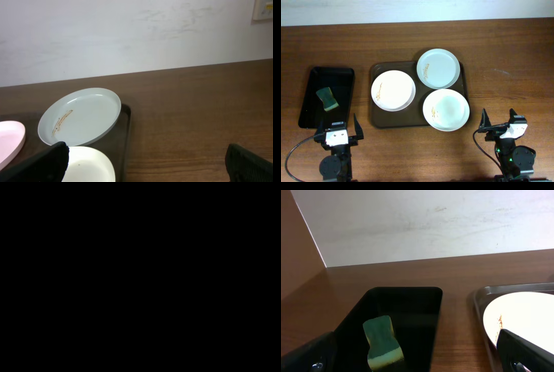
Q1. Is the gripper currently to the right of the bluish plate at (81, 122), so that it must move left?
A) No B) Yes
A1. B

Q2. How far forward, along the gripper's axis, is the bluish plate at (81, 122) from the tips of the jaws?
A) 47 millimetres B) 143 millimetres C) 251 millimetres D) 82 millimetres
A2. C

